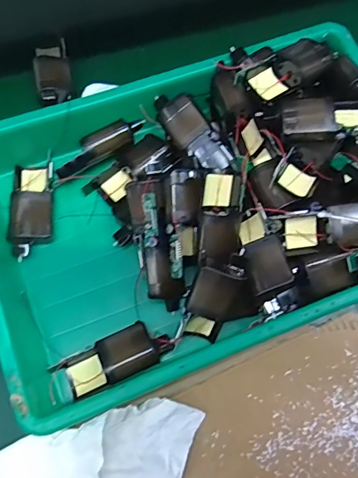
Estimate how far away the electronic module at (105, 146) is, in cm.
39.4
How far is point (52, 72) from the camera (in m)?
0.444
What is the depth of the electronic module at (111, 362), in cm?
35.3
